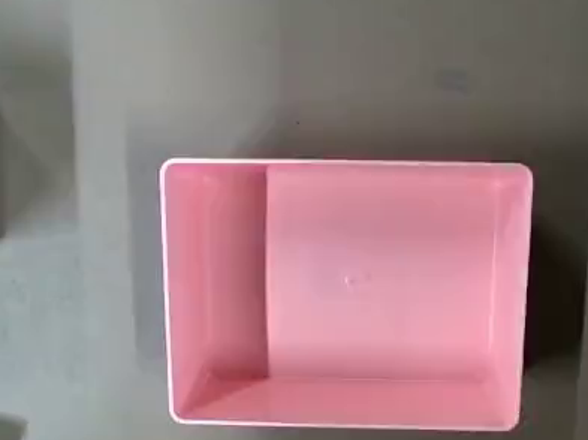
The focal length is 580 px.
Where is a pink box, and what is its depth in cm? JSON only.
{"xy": [346, 294], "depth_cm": 60.7}
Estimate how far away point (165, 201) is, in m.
0.496
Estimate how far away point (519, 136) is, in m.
0.586
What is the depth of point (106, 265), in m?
0.615
